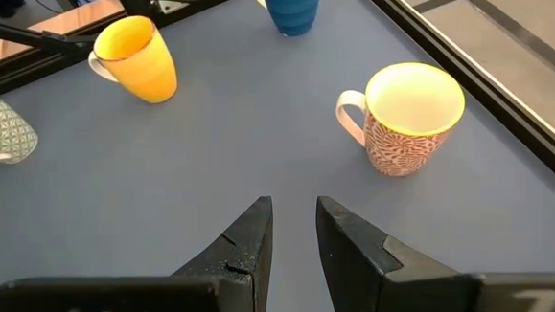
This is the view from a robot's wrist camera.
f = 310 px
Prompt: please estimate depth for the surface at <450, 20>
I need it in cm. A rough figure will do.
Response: I'd say 175 centimeters.

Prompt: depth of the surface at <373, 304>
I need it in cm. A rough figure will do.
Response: The camera is 6 centimeters from the surface at <373, 304>.

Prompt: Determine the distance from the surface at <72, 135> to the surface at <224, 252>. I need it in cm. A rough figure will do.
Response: Roughly 53 centimeters in a straight line.

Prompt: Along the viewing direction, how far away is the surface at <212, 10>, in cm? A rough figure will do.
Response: About 61 centimeters from the camera.

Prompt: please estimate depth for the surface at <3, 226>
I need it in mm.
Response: Somewhere near 420 millimeters.

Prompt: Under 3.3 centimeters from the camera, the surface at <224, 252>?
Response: Nope.

